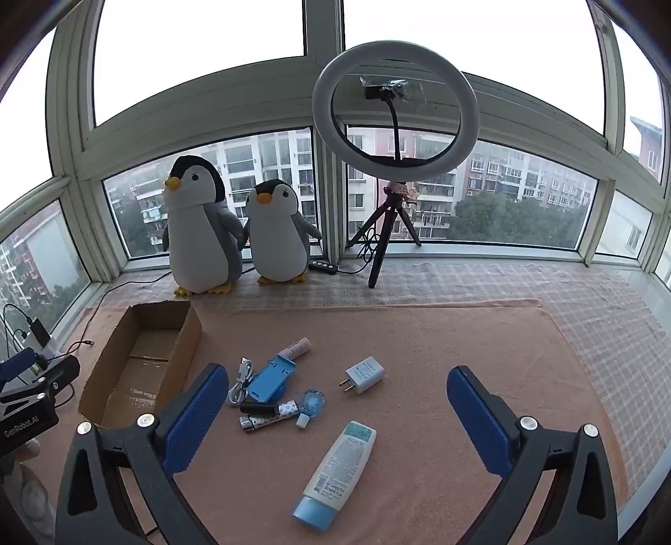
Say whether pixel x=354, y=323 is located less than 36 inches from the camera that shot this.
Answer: yes
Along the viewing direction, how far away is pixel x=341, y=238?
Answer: The camera sees pixel x=341, y=238 at a depth of 23.0 inches.
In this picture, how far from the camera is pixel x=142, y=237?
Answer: In this image, the depth of pixel x=142, y=237 is roughly 23.9 inches.
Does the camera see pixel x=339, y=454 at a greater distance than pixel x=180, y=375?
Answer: no
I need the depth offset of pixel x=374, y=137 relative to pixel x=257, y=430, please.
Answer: Compared with pixel x=257, y=430, pixel x=374, y=137 is farther from the lens by 7.2 inches.
